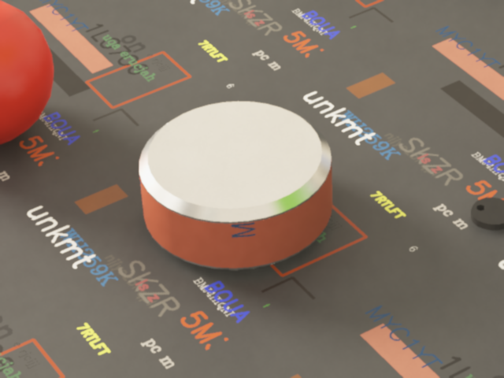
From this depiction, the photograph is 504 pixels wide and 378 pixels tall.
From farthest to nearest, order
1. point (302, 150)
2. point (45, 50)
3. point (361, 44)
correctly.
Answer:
point (361, 44) > point (45, 50) > point (302, 150)

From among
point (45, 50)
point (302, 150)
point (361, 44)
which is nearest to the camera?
point (302, 150)

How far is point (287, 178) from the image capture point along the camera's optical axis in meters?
0.766

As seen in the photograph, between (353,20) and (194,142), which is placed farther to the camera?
(353,20)

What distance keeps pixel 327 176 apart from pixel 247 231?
0.046 m

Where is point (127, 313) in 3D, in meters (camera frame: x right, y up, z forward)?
(-0.053, -0.053, 0.756)

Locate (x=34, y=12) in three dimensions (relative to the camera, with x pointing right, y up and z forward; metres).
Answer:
(-0.116, 0.094, 0.942)

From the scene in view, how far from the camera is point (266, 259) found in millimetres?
767

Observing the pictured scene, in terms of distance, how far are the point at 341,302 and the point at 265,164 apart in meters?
0.070

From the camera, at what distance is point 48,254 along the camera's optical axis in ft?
2.585

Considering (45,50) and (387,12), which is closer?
(45,50)

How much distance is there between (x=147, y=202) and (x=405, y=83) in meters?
0.168

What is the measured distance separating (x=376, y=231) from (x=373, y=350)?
75 millimetres

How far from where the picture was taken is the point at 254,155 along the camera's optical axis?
78.0 cm

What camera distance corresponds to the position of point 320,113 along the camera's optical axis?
86.0 centimetres

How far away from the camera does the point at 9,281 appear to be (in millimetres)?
775

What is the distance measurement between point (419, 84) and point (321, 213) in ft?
0.417

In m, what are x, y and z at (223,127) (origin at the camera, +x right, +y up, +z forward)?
(-0.013, 0.027, 0.796)

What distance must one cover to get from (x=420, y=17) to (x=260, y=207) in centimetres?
21.2

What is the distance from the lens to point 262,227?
75.6 centimetres

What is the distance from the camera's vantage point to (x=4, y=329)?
0.751m

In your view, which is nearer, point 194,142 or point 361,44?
point 194,142

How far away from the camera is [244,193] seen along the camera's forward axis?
0.759 m
